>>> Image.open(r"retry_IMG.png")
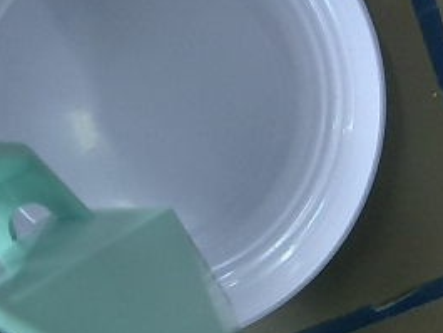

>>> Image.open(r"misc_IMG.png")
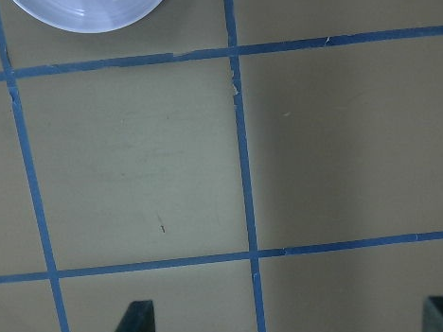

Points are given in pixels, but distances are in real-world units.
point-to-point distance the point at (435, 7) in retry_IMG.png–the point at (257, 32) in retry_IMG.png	7.6cm
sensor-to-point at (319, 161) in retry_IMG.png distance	33.4cm
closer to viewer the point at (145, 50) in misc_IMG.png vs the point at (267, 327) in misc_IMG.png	The point at (145, 50) in misc_IMG.png
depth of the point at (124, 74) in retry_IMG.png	32.7cm
